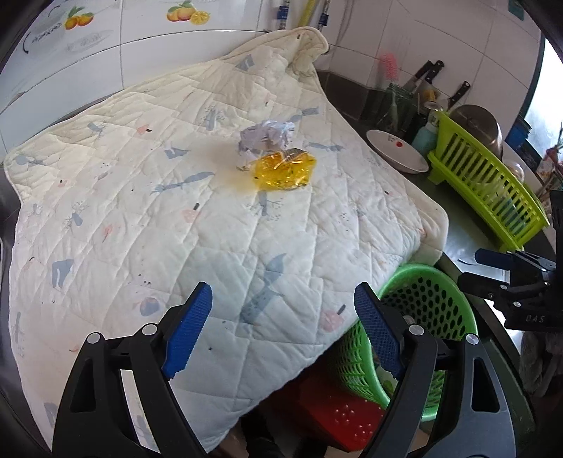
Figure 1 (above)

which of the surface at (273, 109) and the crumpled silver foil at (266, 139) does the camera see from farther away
the surface at (273, 109)
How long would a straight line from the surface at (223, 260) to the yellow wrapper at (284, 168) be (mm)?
151 mm
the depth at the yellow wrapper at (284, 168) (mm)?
297 mm
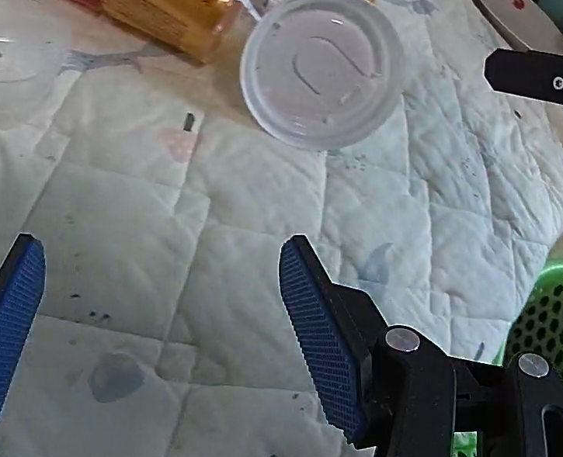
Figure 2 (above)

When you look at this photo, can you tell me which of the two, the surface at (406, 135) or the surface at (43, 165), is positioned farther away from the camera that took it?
the surface at (406, 135)
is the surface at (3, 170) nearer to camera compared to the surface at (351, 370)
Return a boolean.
false
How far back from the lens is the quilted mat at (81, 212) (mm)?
207 mm
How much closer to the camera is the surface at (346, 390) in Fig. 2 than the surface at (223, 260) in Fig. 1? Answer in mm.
148 mm
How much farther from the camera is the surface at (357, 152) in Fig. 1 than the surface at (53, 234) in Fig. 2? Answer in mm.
231 mm
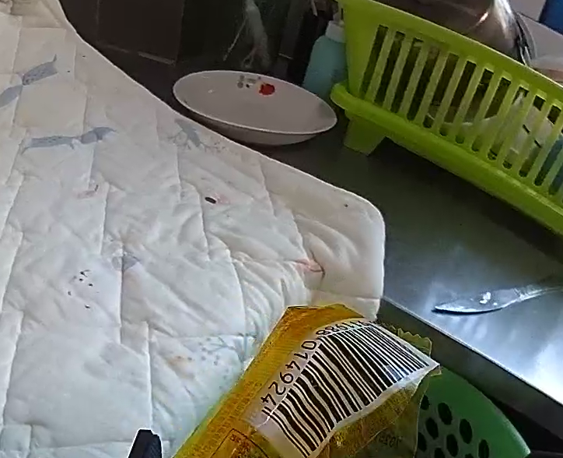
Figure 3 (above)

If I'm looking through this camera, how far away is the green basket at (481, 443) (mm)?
326 mm
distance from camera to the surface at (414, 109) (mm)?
497 mm
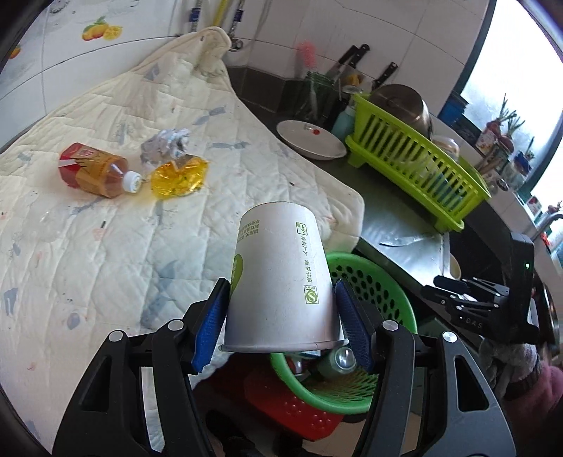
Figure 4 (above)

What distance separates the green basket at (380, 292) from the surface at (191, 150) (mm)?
457 mm
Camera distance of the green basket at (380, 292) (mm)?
376 mm
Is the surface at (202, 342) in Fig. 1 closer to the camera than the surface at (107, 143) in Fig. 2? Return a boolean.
true
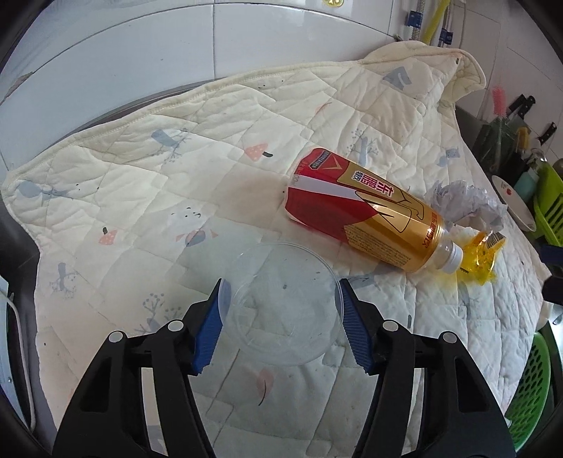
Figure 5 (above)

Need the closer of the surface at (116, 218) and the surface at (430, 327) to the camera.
the surface at (430, 327)
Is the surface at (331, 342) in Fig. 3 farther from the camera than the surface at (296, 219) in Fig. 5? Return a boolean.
false
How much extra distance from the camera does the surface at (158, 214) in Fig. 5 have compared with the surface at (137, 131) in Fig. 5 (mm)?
39 mm
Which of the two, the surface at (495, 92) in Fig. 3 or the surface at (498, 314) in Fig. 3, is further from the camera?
the surface at (495, 92) in Fig. 3
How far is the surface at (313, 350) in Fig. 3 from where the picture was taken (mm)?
114 mm
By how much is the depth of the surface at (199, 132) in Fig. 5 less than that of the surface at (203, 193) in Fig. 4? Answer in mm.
95 mm
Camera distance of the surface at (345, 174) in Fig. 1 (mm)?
378 mm
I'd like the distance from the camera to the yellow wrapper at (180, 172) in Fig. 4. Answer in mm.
280 mm
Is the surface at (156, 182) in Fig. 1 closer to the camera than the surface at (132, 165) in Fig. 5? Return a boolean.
false
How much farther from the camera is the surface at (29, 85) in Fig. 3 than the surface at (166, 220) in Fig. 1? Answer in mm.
193 mm
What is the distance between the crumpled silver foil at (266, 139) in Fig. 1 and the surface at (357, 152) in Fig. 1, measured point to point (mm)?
226 mm
